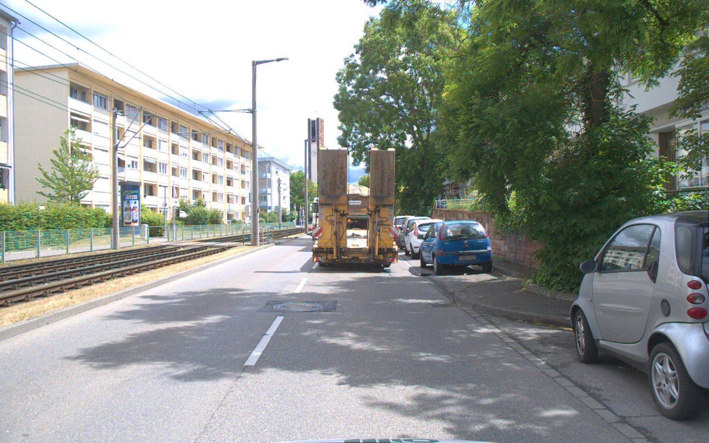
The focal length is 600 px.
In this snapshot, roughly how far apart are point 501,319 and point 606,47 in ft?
13.8

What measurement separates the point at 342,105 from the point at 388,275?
23.6m

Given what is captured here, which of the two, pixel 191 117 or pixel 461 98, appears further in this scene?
pixel 191 117

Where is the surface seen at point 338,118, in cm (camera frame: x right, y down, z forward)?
(-166, -719, 4522)

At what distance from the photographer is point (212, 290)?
41.7 feet

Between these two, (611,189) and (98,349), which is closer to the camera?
(98,349)

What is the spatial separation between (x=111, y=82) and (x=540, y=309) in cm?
5780

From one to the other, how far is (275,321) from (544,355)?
3.96 metres

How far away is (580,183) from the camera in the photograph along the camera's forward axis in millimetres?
9286

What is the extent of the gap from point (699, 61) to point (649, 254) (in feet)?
10.0

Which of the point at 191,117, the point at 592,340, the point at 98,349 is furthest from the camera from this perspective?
the point at 191,117

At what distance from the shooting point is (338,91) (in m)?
38.2

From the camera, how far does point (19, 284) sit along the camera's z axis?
14.9m

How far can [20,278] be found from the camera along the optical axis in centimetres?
1743

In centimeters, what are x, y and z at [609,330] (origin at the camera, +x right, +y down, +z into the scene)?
(254, 110, 609)

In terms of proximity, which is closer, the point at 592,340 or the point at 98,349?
the point at 592,340

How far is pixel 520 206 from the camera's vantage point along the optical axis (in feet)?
31.2

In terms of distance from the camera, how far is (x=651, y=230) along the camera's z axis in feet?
17.6

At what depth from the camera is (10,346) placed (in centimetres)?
701

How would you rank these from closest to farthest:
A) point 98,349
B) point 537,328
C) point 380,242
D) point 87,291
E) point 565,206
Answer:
point 98,349, point 537,328, point 565,206, point 87,291, point 380,242

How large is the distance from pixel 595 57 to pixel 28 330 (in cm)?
776

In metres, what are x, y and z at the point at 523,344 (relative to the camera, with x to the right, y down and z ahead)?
(2.03, 1.50, 7.40)

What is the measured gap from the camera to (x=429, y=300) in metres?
11.3
